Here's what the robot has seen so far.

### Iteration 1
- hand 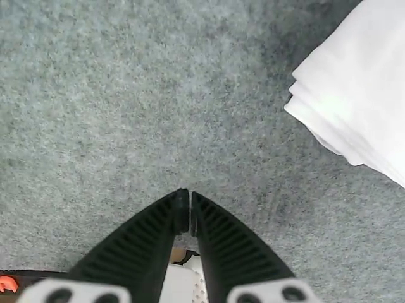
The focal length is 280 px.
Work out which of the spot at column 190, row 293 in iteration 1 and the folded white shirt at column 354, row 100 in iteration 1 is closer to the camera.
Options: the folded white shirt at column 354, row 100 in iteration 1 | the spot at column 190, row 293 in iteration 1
the folded white shirt at column 354, row 100 in iteration 1
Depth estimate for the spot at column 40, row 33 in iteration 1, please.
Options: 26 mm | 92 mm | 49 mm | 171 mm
171 mm

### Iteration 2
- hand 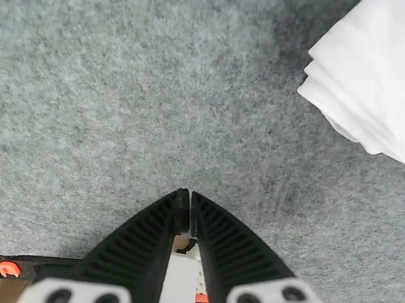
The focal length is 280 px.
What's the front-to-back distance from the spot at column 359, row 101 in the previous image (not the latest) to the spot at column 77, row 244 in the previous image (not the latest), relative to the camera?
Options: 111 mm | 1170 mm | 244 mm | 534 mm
111 mm
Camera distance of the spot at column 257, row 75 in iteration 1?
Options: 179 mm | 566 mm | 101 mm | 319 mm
179 mm
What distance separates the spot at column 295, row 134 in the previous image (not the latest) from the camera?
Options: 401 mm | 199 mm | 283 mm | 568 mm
199 mm
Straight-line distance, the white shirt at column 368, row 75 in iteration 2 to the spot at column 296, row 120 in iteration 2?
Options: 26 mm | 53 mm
53 mm
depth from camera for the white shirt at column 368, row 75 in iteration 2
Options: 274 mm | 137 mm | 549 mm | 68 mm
137 mm
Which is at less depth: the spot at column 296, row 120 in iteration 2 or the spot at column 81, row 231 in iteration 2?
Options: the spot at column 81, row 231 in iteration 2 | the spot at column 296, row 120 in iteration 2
the spot at column 296, row 120 in iteration 2
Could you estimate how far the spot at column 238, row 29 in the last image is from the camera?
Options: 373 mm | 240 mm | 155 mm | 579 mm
155 mm
